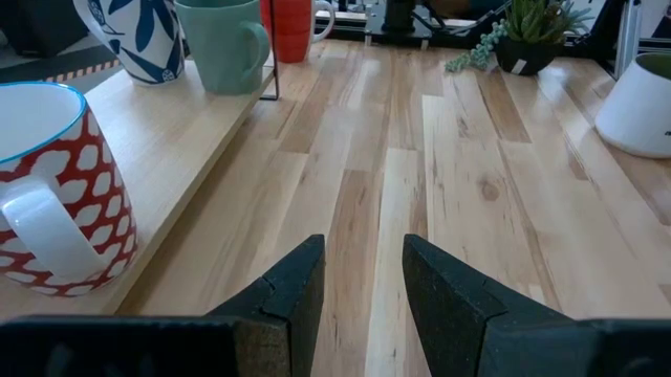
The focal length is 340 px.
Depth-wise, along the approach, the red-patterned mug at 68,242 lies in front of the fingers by 33 mm.
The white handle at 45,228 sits 134 mm from the gripper's fingertips.
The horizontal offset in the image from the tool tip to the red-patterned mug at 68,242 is 127 mm to the left.
